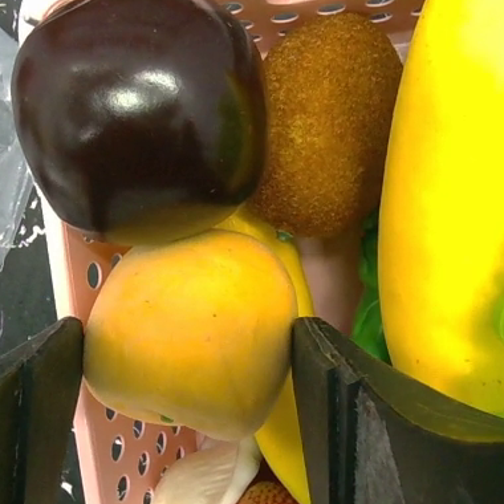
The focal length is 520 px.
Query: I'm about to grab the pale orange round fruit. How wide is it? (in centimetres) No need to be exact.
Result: 5 cm
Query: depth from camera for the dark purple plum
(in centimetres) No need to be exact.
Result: 11 cm
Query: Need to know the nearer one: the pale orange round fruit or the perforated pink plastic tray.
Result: the pale orange round fruit
